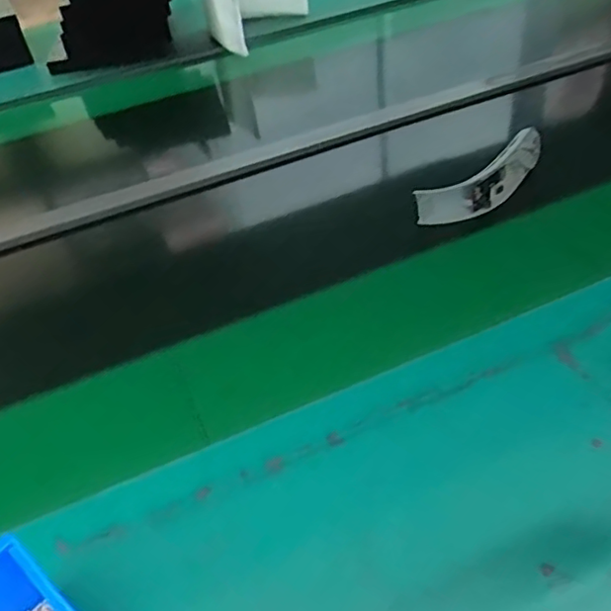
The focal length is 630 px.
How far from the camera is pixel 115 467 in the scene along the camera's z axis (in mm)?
509

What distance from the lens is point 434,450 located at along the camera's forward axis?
0.496 meters

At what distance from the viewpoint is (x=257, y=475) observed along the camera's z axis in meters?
0.483

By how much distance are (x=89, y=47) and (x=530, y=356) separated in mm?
893

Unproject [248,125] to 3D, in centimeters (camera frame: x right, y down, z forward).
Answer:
(-10.4, -32.9, 114.1)

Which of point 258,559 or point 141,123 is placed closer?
point 258,559

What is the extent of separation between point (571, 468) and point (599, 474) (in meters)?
0.019

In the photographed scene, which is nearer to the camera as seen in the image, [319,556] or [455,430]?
[319,556]

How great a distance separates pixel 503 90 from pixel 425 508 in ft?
2.570

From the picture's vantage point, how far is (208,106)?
1.200 meters

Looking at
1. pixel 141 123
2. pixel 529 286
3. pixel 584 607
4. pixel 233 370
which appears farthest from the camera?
pixel 141 123

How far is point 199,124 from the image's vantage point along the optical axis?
122.4 cm

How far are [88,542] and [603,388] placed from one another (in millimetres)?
416

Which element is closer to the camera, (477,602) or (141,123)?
(477,602)

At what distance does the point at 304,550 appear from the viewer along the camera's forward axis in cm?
44.2

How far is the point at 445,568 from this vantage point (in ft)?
1.412

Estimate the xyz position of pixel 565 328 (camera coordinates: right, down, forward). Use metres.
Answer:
(0.236, 0.021, 0.570)

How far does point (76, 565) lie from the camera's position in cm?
44.2

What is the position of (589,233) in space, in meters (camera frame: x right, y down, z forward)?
(0.364, -0.092, 0.803)

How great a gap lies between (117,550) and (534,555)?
11.52 inches

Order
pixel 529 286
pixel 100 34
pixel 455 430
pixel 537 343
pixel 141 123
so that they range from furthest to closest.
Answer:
pixel 141 123, pixel 100 34, pixel 529 286, pixel 537 343, pixel 455 430

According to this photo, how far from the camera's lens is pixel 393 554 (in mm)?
438

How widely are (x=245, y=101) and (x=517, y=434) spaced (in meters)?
0.807
